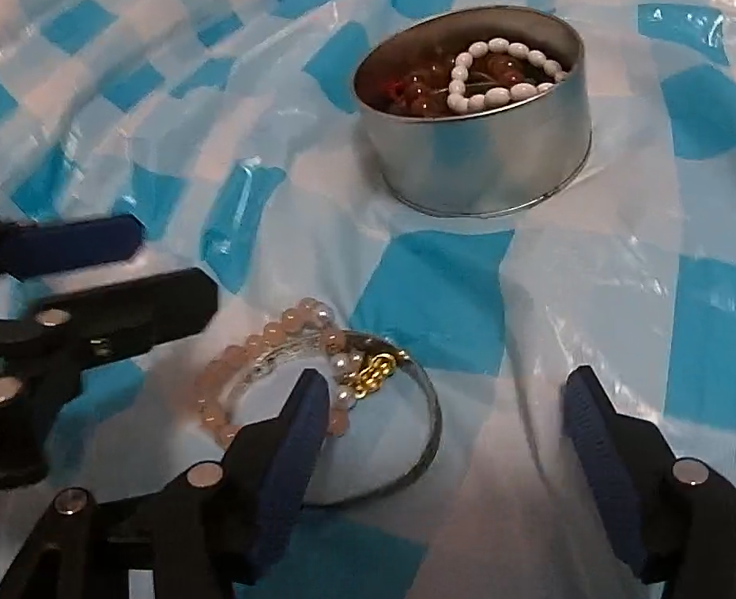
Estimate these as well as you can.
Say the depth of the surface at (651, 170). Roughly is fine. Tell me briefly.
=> Close to 0.16 m.
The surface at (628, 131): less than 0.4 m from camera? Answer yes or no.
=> yes
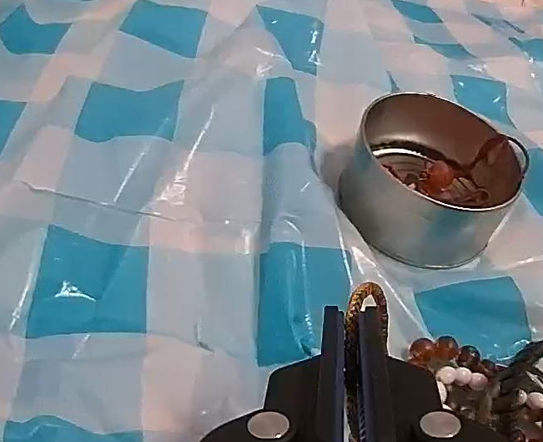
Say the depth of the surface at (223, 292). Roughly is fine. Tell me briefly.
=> Close to 0.24 m.
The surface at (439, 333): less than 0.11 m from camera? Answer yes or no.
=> no
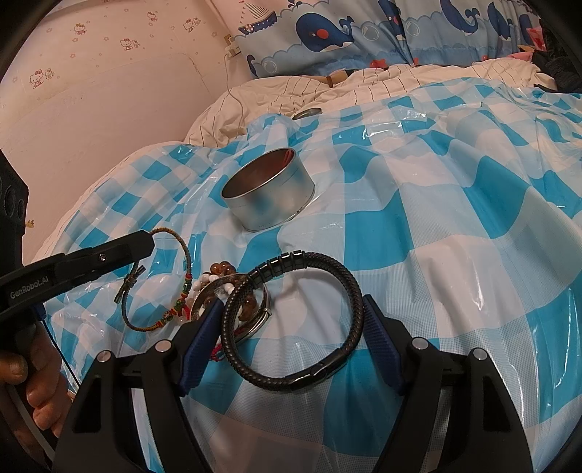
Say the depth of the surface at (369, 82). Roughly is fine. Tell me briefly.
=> Close to 0.62 m.
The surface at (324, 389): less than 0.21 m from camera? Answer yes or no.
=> yes
